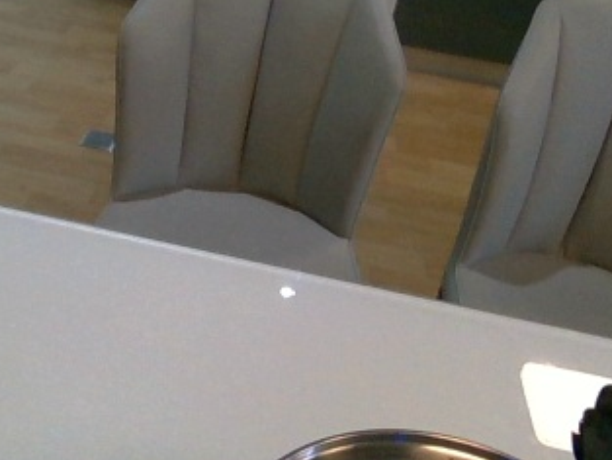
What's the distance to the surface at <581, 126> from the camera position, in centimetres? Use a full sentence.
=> The camera is separated from the surface at <581, 126> by 138.6 centimetres.
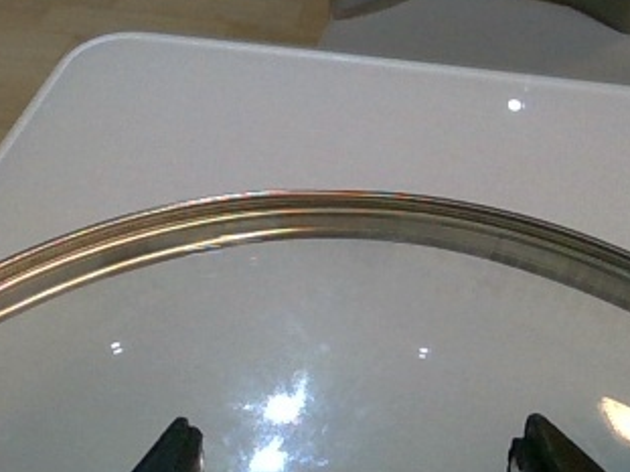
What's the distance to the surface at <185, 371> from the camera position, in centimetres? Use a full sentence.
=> The camera is separated from the surface at <185, 371> by 16.8 centimetres.
